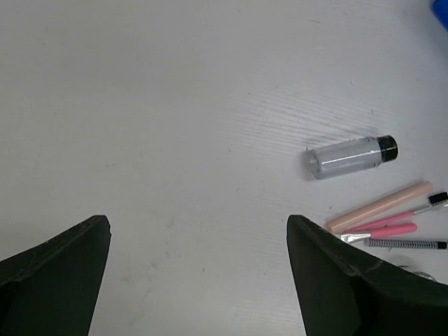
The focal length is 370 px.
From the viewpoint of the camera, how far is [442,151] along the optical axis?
1.462 ft

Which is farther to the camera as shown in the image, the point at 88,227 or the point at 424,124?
the point at 424,124

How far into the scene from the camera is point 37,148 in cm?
40.3

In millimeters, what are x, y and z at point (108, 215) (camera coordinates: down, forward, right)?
(53, 408, -130)

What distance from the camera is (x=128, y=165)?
412 mm

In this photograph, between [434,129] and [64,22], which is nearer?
[64,22]

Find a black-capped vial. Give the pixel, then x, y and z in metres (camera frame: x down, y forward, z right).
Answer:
(349,157), at (-0.011, 0.402, 0.134)

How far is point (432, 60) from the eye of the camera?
1.466 feet

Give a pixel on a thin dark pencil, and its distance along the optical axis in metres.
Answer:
(418, 244), 0.438 metres

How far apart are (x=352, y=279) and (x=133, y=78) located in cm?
37.8

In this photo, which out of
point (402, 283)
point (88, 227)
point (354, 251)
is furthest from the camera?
point (88, 227)

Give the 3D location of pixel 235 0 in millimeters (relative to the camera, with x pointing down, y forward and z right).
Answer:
(-191, 427, 13)

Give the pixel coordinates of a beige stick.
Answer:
(377, 206)

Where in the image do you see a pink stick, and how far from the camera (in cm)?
[381, 229], 43.1 cm

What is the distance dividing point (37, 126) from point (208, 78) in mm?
198

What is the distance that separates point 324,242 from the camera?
0.353 feet

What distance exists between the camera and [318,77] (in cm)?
43.4

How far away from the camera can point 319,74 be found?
0.434m

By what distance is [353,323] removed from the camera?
80 millimetres

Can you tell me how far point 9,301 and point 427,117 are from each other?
476 millimetres

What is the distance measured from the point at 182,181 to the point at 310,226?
0.991 feet
